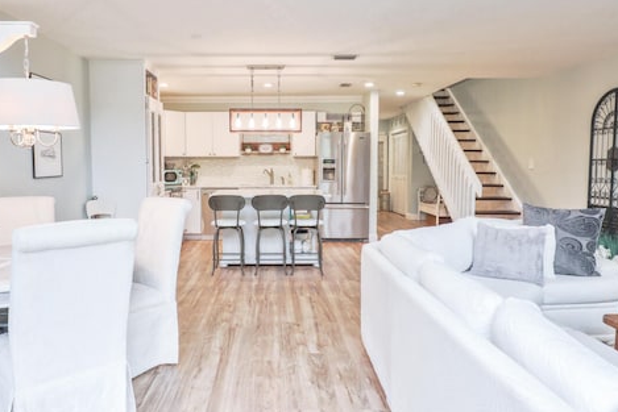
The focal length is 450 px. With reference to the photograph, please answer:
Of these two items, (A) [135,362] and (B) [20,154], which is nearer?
(A) [135,362]

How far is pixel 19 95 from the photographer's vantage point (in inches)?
85.0

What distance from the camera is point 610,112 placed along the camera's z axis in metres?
5.26

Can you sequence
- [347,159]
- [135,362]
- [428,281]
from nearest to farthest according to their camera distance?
[428,281] < [135,362] < [347,159]

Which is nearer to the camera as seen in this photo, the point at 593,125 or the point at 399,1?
the point at 399,1

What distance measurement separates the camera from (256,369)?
111 inches

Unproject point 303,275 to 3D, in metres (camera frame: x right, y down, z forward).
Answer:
(-0.07, 0.79, 5.13)

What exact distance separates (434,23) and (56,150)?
374 cm

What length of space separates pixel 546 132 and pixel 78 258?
6.39 m

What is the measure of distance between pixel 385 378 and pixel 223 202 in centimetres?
295

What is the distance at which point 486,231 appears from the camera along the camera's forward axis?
342 centimetres

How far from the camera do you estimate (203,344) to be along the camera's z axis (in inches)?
124

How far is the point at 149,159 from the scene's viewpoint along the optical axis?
5.31 metres

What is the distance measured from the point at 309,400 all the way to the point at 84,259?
1.44 meters

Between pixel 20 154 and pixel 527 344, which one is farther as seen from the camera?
pixel 20 154

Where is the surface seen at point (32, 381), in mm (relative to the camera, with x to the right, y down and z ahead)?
(-1094, 693, 1690)

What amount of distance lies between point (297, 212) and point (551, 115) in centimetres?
367

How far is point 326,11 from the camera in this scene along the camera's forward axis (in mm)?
3520

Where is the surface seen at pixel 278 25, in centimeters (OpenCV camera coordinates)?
(-27, -157, 384)

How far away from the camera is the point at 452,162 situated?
7163 mm

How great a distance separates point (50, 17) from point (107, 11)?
1.84 ft

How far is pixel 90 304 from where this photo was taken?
177cm

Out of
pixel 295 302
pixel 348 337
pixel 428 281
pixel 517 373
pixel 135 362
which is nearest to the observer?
pixel 517 373
